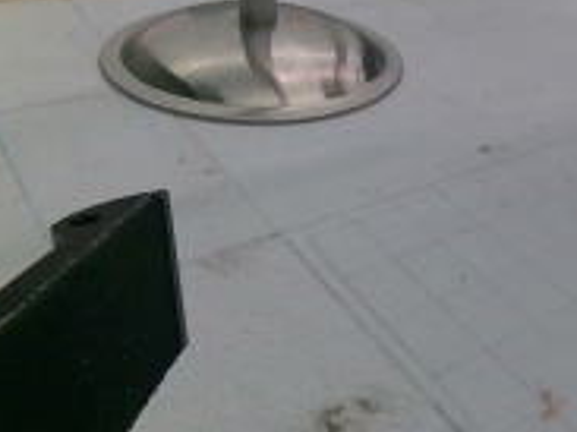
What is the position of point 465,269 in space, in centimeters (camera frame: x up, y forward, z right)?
(-1.8, 22.6, 5.9)

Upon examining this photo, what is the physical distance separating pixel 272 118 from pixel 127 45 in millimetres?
99

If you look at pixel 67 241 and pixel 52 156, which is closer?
pixel 67 241

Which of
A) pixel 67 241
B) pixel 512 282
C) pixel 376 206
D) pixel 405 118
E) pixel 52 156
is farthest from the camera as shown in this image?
pixel 405 118

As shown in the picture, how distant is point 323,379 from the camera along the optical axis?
18.9 cm

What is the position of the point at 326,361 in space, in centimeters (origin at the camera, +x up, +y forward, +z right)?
(-4.0, 19.4, 1.1)

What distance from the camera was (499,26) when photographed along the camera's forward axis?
16.75 inches

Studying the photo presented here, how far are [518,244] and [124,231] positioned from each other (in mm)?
180

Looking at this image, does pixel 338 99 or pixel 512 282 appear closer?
pixel 512 282

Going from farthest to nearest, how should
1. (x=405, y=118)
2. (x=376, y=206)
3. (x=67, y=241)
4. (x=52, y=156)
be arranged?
(x=405, y=118) > (x=52, y=156) > (x=376, y=206) > (x=67, y=241)

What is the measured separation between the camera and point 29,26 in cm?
38.9

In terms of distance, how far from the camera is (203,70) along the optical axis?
335 mm

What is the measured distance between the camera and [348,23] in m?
0.399

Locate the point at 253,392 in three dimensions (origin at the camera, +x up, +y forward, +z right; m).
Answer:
(-0.046, 0.187, -0.008)

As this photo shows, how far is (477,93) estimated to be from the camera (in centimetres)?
34.0

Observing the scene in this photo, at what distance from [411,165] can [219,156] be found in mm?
77

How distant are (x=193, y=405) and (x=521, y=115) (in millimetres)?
216

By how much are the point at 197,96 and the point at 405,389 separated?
0.597ft

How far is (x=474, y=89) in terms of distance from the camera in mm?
342

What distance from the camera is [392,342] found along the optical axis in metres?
0.199

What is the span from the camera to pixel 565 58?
38.2cm

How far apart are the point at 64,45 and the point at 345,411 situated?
265mm

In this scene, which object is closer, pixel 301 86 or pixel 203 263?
pixel 203 263
